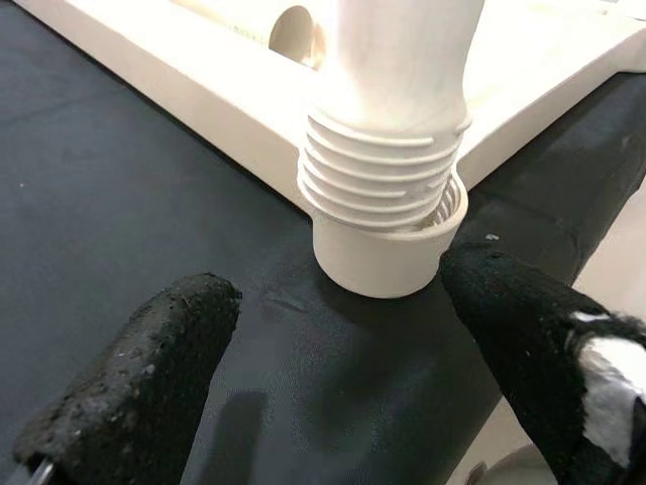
Q: How much distance separates the camera from the spot at [405, 448]? (Unit: cm) Reply in plain English.
A: Approximately 12.6 cm.
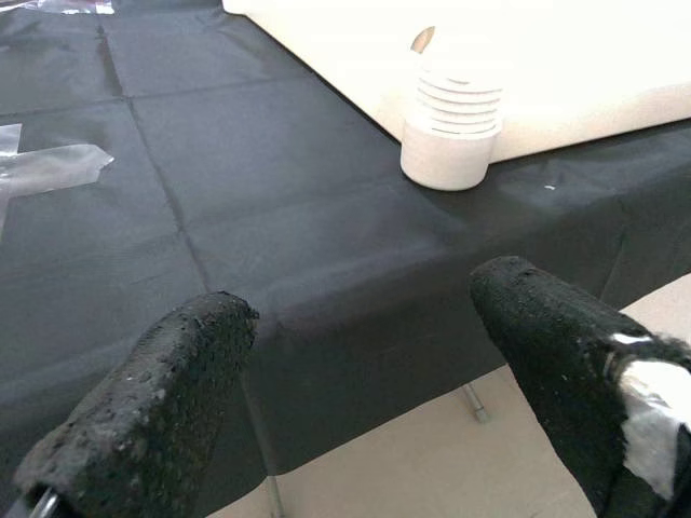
Q: How much distance separates the camera from the spot at [170, 383]? (Unit: cm) Reply in plain English.
A: Approximately 6.5 cm.
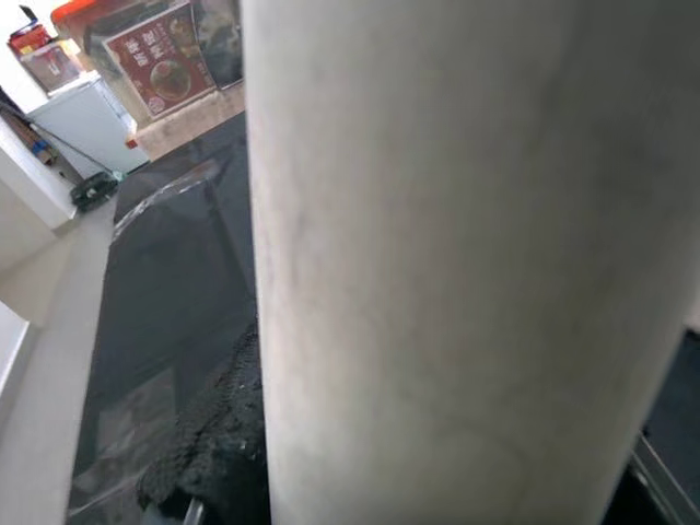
Q: How much distance separates the camera from the spot at [111, 308]? (Unit: cm) Reply in plain English.
A: Approximately 42.2 cm.
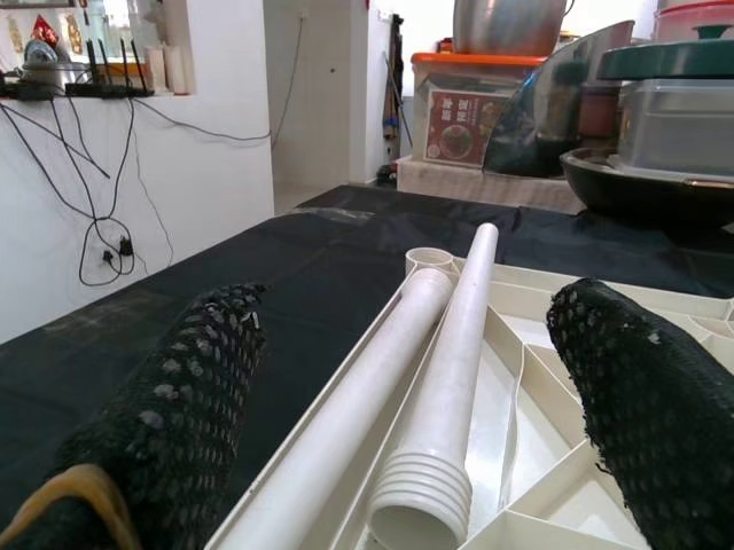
Q: How much distance separates the camera from the spot at [147, 301]? (Unit: cm) Reply in plain English.
A: Approximately 48.5 cm.
